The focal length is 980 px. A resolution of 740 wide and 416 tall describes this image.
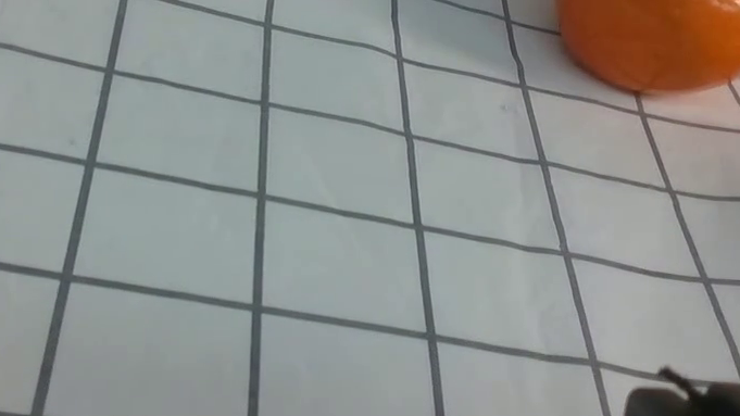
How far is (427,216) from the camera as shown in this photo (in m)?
0.30

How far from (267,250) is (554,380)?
0.09m

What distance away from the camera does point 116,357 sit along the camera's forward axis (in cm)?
22.1

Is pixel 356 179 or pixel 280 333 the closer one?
pixel 280 333

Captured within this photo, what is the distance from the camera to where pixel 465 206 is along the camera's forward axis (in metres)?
0.31

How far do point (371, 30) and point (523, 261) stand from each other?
10.9 centimetres

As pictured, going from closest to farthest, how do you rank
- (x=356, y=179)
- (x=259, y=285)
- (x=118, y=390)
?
(x=118, y=390) < (x=259, y=285) < (x=356, y=179)

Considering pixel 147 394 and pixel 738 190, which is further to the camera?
pixel 738 190

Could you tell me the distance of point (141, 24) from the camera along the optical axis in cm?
31.0

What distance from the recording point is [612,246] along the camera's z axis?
12.58 inches

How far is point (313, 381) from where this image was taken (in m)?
0.24

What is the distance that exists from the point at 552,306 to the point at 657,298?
1.62 inches

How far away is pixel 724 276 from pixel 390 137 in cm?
11.8

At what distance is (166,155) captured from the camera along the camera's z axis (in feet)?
0.90

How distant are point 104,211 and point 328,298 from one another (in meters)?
0.06

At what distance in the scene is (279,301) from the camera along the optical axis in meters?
0.25

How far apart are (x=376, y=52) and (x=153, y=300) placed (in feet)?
0.48

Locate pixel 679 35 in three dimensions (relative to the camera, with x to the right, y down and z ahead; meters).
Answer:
(0.105, -0.059, 0.342)

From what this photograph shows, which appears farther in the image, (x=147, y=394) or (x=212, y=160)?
(x=212, y=160)

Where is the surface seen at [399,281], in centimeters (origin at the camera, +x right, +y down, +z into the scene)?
(0.8, 2.0, 27.2)

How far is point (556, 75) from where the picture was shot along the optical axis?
37.9cm

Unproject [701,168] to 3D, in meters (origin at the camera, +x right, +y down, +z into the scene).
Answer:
(0.121, -0.014, 0.370)

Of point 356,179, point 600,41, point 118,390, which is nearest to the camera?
point 118,390
